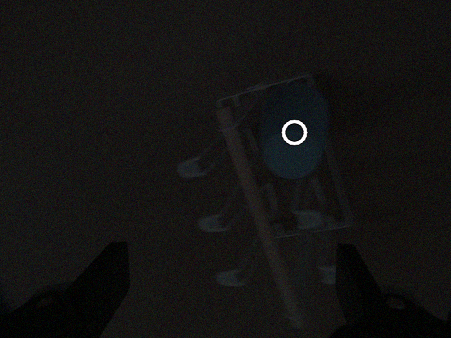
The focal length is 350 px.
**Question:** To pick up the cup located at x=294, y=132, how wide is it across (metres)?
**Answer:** 0.069 m

